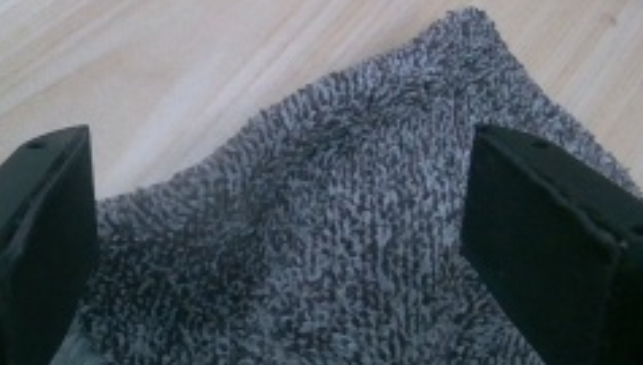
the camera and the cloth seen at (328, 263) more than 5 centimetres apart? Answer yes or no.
yes
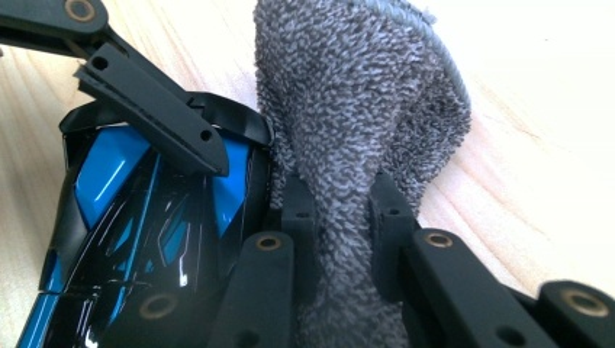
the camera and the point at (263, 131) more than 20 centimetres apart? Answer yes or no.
no
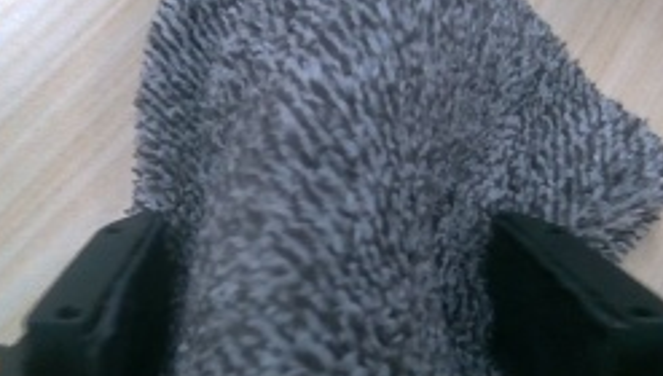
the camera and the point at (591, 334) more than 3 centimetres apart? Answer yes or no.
yes
